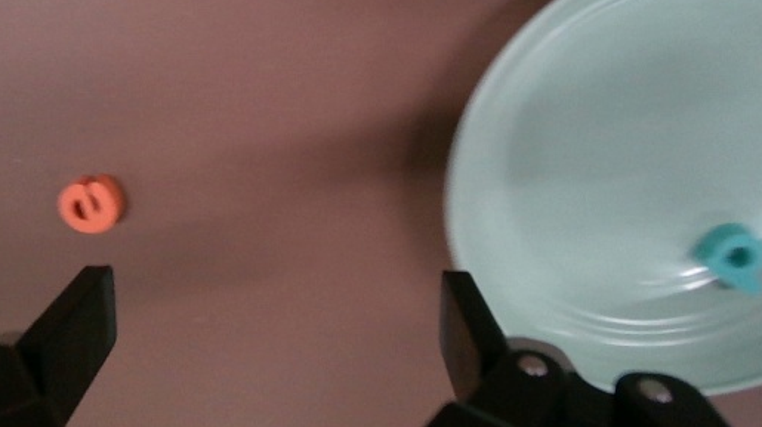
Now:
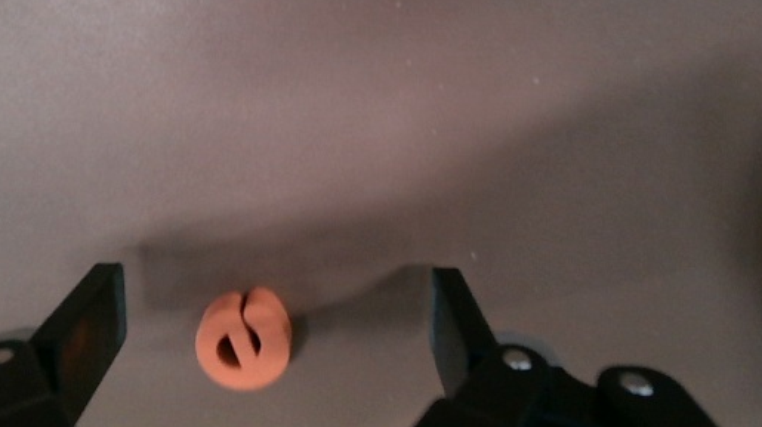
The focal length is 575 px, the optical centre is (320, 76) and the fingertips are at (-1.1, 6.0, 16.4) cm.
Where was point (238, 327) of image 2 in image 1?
[85, 196]
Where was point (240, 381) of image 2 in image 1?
[87, 227]
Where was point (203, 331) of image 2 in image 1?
[64, 195]
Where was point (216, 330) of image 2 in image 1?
[72, 195]
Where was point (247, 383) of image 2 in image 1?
[92, 228]
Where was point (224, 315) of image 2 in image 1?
[77, 187]
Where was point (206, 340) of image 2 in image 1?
[65, 201]
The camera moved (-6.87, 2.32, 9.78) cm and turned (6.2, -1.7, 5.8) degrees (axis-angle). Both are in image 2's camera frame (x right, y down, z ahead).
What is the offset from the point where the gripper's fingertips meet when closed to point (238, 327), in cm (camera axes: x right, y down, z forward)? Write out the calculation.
Match in image 1: (85, 196)
Lens distortion: small
Without the rotation = (85, 196) rotated by (-6.2, 1.7, -5.8) degrees = (114, 284)
Shift in x = 114 - 238 = -124 px
Pixels from centre = 114 - 320 = -206 px
Depth = (focal length × move right - pixels from centre × move ahead) / shift = (575 × (-6.87) - (-206) × 9.78) / (-124) = (-3950.25 - (-2014.68)) / (-124) = -1935.57 / (-124) = 15.6 cm
Right of the camera = (x - centre x) × depth / focal length = (238 - 320) × 15.6 / 575 = -2.2 cm
Down from the camera = (y - centre y) × depth / focal length = (327 - 76) × 15.6 / 575 = 6.8 cm
From the fingertips = (right, down, depth) - fingertips = (-2.2, 6.8, 15.6) - (-1.1, 6.0, 16.4) = (-1.1, 0.8, -0.8) cm
If I closed now, would that point be between the fingertips? yes
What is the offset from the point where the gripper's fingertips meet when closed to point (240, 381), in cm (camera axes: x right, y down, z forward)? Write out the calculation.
Match in image 1: (87, 227)
Lens distortion: small
Without the rotation = (87, 227) rotated by (-6.2, 1.7, -5.8) degrees = (118, 316)
Shift in x = 118 - 240 = -122 px
Pixels from centre = 118 - 320 = -202 px
Depth = (focal length × move right - pixels from centre × move ahead) / shift = (575 × (-6.87) - (-202) × 9.78) / (-122) = (-3950.25 - (-1975.56)) / (-122) = -1974.69 / (-122) = 16.2 cm
Right of the camera ≈ -2.3 cm
Down from the camera ≈ 8.8 cm
From the fingertips = (right, down, depth) - fingertips = (-2.3, 8.8, 16.2) - (-1.1, 6.0, 16.4) = (-1.2, 2.8, -0.2) cm
If I closed now, would that point be between the fingertips? no
